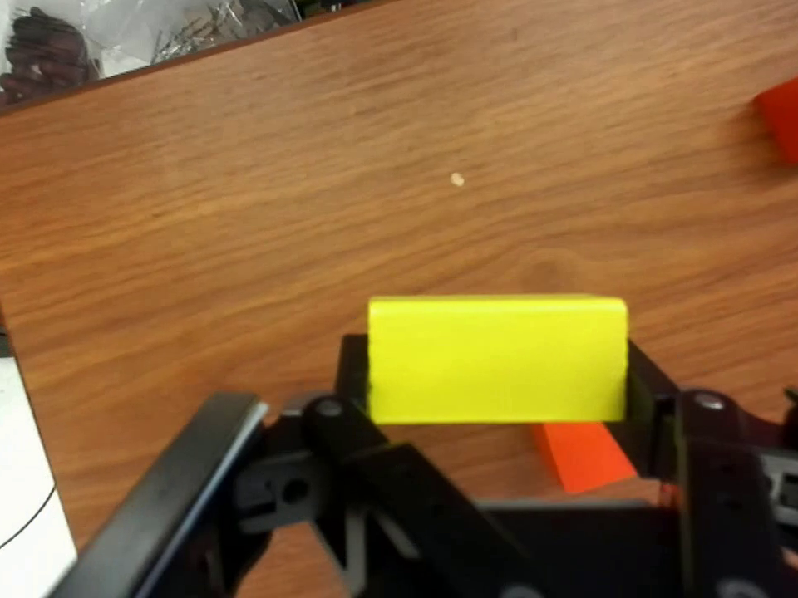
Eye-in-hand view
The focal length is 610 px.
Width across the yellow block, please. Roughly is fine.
30 millimetres
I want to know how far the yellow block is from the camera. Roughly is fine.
Depth: 141 millimetres.
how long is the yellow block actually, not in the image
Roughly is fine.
I'd guess 61 millimetres.
